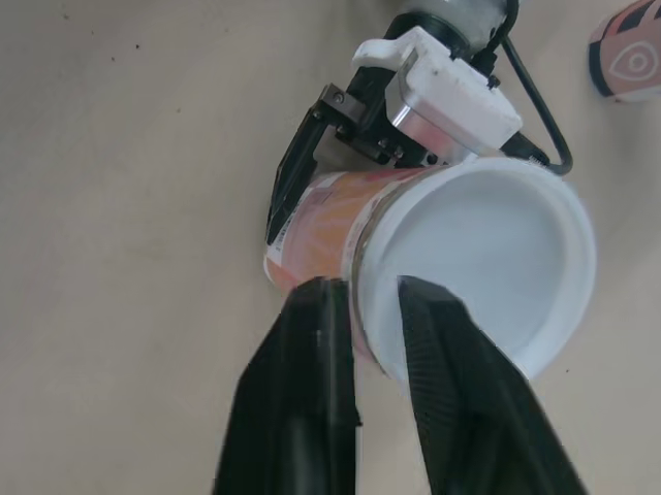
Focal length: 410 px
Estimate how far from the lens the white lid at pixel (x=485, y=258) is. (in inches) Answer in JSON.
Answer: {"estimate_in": 4.5}
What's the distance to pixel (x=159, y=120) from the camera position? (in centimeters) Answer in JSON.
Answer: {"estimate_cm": 21.3}
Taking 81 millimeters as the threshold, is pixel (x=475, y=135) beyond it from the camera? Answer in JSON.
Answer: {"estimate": true}
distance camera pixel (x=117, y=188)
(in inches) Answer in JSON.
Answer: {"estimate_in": 8.3}
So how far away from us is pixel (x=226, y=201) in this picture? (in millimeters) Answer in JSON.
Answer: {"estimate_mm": 228}
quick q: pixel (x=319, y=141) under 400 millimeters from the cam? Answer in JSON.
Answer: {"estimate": true}
